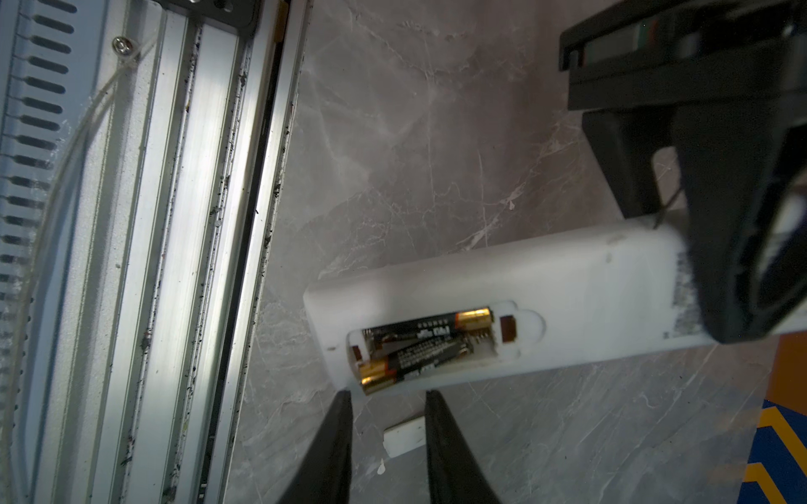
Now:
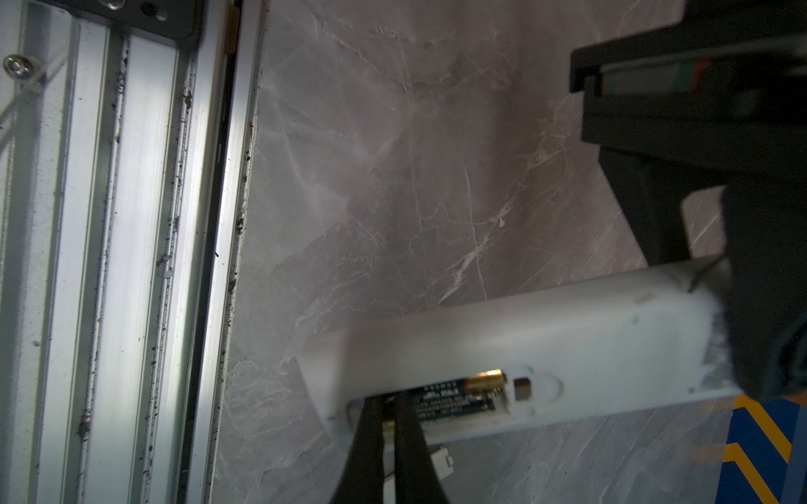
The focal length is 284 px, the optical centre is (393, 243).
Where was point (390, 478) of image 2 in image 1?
[394, 428]
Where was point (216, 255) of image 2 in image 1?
[256, 212]
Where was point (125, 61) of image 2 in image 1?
[197, 45]
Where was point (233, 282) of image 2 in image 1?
[269, 238]
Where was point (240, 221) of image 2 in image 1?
[277, 186]
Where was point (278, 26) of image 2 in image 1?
[319, 18]
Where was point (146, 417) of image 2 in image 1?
[192, 342]
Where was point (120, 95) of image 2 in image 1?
[191, 72]
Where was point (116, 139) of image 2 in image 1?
[186, 108]
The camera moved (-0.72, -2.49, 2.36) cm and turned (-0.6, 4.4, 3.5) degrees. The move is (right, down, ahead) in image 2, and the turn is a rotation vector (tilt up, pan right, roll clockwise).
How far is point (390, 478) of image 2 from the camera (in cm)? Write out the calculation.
Same point in image 1: (394, 428)
Lens distortion: small, but non-square pixels can throw off triangulation
Depth by eye ~ 22.1 cm
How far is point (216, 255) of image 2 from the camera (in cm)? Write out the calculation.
Same point in image 1: (256, 212)
Lens distortion: small
Corrected for the turn = (256, 212) rotated by (0.6, -4.4, -3.5) degrees = (226, 217)
Disparity in y = 217 - 255 = -38 px
Pixels from centre = 217 - 243 = -26 px
Depth = (focal length * move down - pixels from centre * move ahead) / disparity = (284 * (-2.49) - (-26) * 2.36) / (-38) = (-707.16 - (-61.36)) / (-38) = -645.8 / (-38) = 17.0 cm
